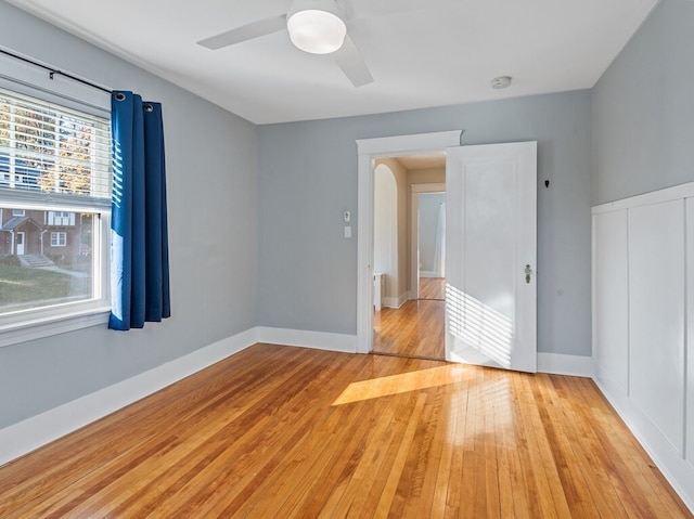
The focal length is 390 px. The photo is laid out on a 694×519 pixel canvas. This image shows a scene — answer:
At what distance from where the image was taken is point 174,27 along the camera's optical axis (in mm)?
2381

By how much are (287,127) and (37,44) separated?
7.92ft

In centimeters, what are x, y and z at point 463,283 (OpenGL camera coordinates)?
(111, -23, -368)

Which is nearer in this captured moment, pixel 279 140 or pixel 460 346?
pixel 460 346

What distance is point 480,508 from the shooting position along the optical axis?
175 cm

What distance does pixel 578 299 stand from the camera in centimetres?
344

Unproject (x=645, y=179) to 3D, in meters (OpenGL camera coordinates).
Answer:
(1.78, 0.48, -2.29)

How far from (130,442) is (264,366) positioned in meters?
1.45

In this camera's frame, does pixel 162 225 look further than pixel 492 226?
No

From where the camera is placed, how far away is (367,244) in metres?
4.09

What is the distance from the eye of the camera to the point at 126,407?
279cm

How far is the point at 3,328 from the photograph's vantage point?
6.86 ft

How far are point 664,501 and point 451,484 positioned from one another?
970 millimetres

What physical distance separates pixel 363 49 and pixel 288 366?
2750 mm

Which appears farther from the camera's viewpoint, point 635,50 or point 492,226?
point 492,226

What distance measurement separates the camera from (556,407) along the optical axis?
2789 mm

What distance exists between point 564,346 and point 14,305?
4.10 m

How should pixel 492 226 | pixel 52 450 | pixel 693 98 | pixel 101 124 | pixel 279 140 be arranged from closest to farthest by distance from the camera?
pixel 693 98
pixel 52 450
pixel 101 124
pixel 492 226
pixel 279 140

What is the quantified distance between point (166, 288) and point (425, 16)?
8.48 feet

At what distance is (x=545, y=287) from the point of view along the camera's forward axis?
11.5ft

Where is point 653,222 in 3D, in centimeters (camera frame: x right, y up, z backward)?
(173, 21, -217)

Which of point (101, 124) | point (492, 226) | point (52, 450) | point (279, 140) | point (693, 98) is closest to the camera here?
point (693, 98)

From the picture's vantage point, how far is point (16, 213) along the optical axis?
7.23 ft
